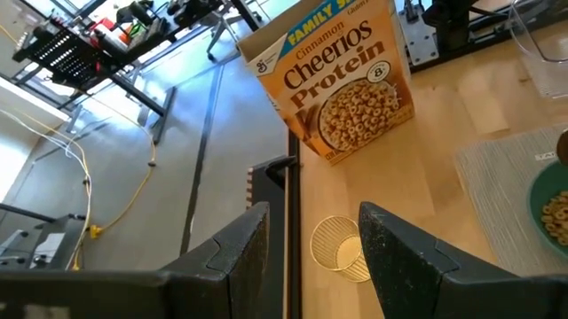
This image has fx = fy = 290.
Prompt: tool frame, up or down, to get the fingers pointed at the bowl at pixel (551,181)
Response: Down

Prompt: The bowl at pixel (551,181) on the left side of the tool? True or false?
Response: False

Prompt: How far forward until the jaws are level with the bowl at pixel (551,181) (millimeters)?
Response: 241 millimeters

